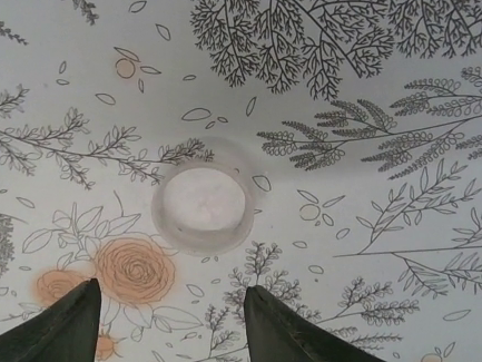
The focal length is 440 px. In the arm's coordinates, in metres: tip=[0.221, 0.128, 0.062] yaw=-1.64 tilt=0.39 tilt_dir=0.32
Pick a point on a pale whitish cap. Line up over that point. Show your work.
Pale whitish cap: at (204, 207)
Where the gripper would land: (190, 228)
Offset right in the picture ≈ 0.005 m
Offset up in the picture ≈ 0.011 m
Picture right, in the arm's axes = (cos(yaw), sin(yaw)) = (cos(-1.64), sin(-1.64)) = (-0.069, -0.998)
Picture up, in the arm's axes = (-sin(yaw), cos(yaw)) = (0.998, -0.069)
Move = offset right × picture right + offset up × picture up = 0.005 × (-0.069, -0.998) + 0.011 × (0.998, -0.069) = (0.011, -0.006) m
Target = tip + move = (0.221, 0.128) + (0.011, -0.006) = (0.232, 0.122) m
Length of the move = √(0.011² + (-0.006)²) = 0.013 m
Lined up to begin with (within 0.02 m)? 0.013 < 0.02, so yes
